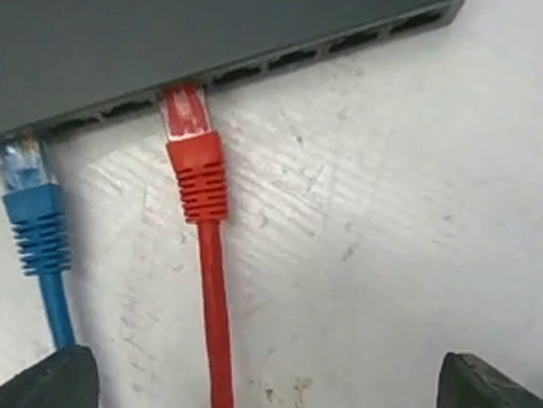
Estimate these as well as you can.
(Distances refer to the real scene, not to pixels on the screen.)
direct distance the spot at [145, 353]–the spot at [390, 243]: 7.3 cm
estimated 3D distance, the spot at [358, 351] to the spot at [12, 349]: 9.6 cm
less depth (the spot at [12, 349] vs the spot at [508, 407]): the spot at [508, 407]
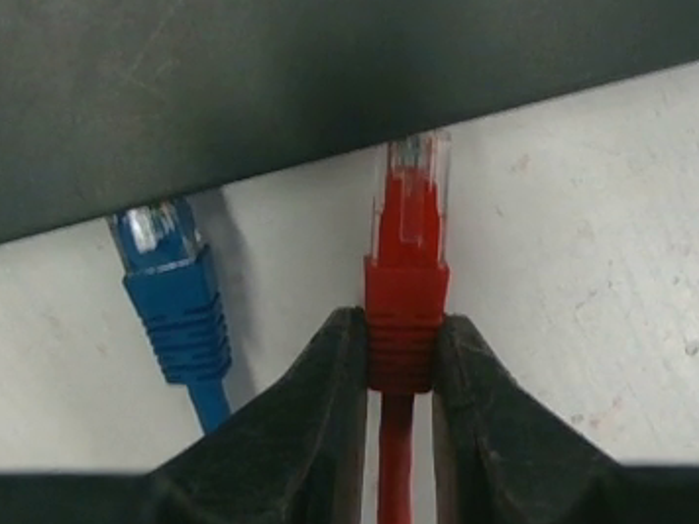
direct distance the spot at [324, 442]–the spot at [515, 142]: 7.7 cm
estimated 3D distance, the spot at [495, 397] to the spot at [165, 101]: 6.1 cm
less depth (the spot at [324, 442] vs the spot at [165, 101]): the spot at [324, 442]
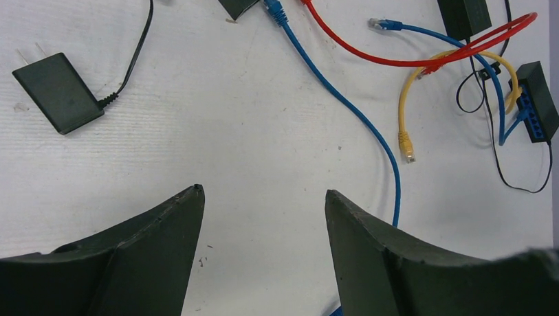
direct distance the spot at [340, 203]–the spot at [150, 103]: 21.0 cm
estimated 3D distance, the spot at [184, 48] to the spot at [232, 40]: 5.0 cm
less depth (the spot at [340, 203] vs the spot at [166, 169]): the spot at [340, 203]
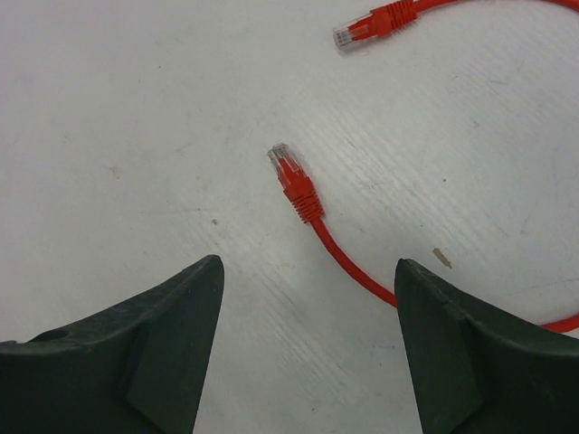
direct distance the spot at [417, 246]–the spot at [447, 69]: 9.3 cm
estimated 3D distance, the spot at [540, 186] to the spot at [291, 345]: 14.9 cm
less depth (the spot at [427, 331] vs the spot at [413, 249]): the spot at [427, 331]
